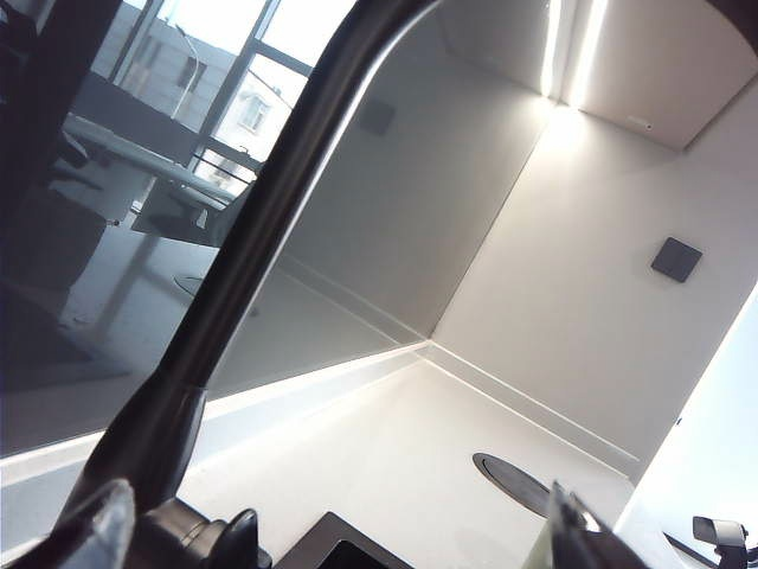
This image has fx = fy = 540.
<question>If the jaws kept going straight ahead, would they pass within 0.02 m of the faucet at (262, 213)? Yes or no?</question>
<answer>No</answer>
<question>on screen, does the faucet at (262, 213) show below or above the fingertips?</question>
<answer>Above</answer>
